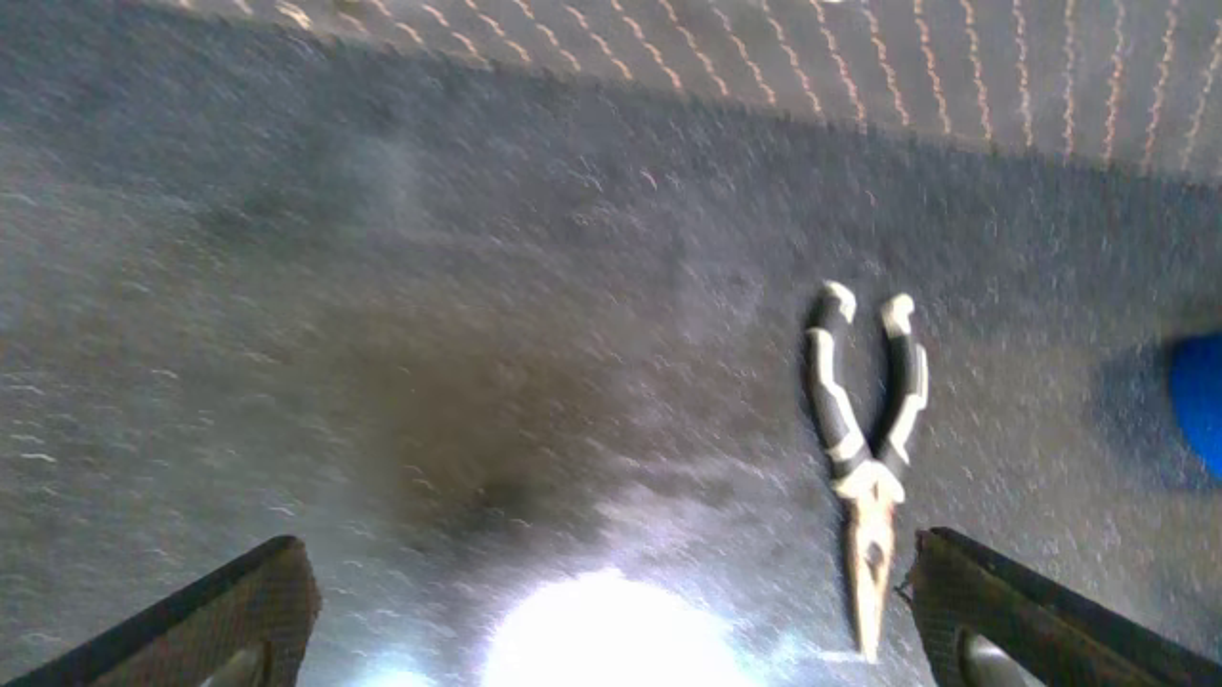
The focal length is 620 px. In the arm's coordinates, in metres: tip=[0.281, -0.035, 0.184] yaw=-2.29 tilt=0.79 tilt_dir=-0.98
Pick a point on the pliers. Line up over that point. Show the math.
Pliers: at (867, 474)
Spot straight below the gripper: (518, 545)
Gap right in the image ≈ 0.155 m
Gap up in the image ≈ 0.036 m
Image right, in the arm's axes = (cos(yaw), sin(yaw)) = (cos(-2.29), sin(-2.29)) = (-0.659, -0.752)
Image up, in the arm's axes = (-sin(yaw), cos(yaw)) = (0.752, -0.659)
Move = gap right × image right + gap up × image up = 0.155 × (-0.659, -0.752) + 0.036 × (0.752, -0.659) = (-0.075, -0.140) m
New position = tip + move = (0.281, -0.035) + (-0.075, -0.140) = (0.206, -0.175) m
Length of the move = √((-0.075)² + (-0.140)²) = 0.159 m
Lined up before the move (within 0.02 m)? 0.159 ≥ 0.02, so no
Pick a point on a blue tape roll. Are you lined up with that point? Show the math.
Blue tape roll: at (1198, 353)
Spot straight below the gripper: (518, 545)
Gap right in the image ≈ 0.362 m
Gap up in the image ≈ 0.111 m
Image right, in the arm's axes = (cos(yaw), sin(yaw)) = (cos(-2.29), sin(-2.29)) = (-0.659, -0.752)
Image up, in the arm's axes = (-sin(yaw), cos(yaw)) = (0.752, -0.659)
Move = gap right × image right + gap up × image up = 0.362 × (-0.659, -0.752) + 0.111 × (0.752, -0.659) = (-0.155, -0.345) m
New position = tip + move = (0.281, -0.035) + (-0.155, -0.345) = (0.126, -0.380) m
Length of the move = √((-0.155)² + (-0.345)²) = 0.378 m
Lined up (within 0.02 m)? 0.378 ≥ 0.02, so no
